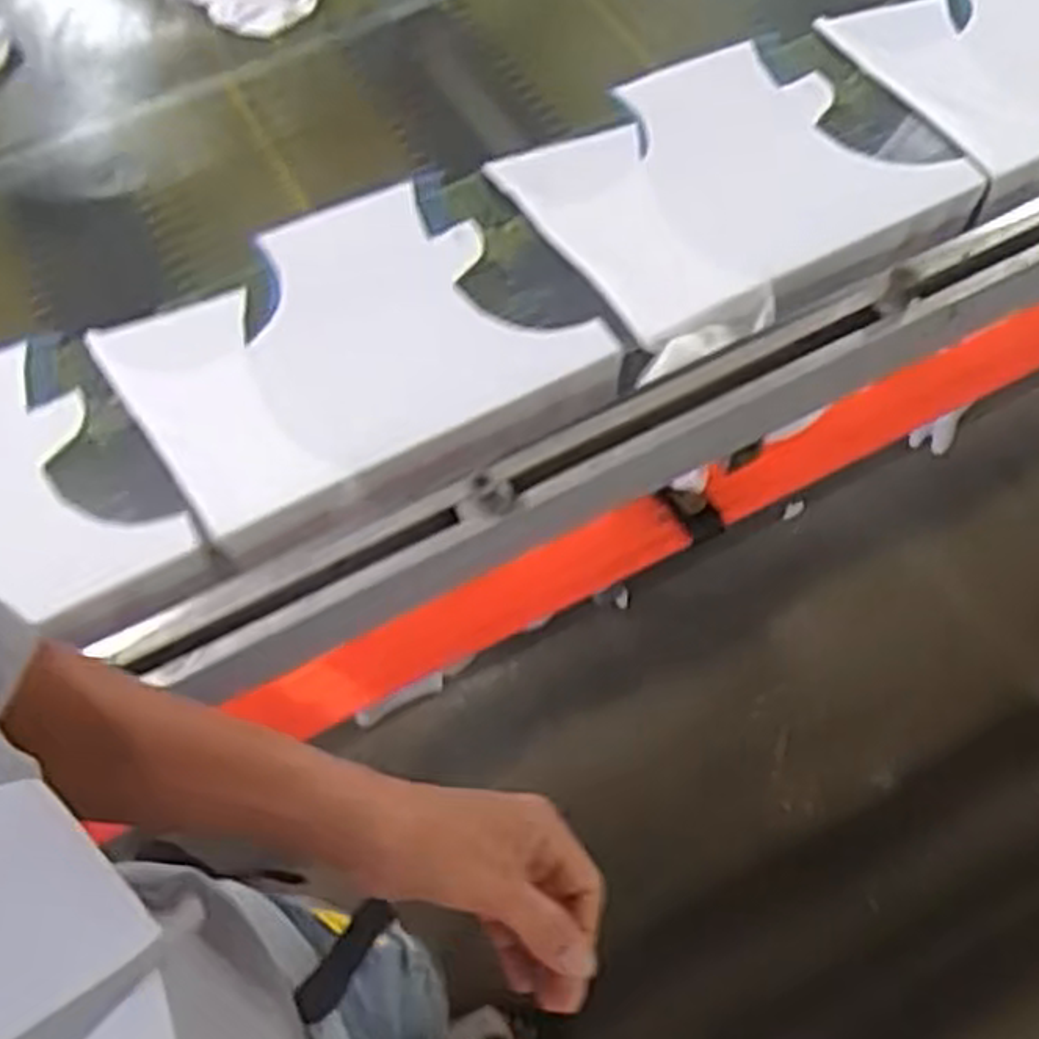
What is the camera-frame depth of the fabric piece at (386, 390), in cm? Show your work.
Edge pixels: (190, 511), (600, 321)
Actual size across the line of sight ≈ 41.5 cm
Apparent size = √((600 - 190)² + (511 - 321)²) = 452 px
Focal length ≈ 1090 px
Distance from the camera = focal length × actual size / apparent size = 1090 × 41.5 / 452 = 100.1 cm
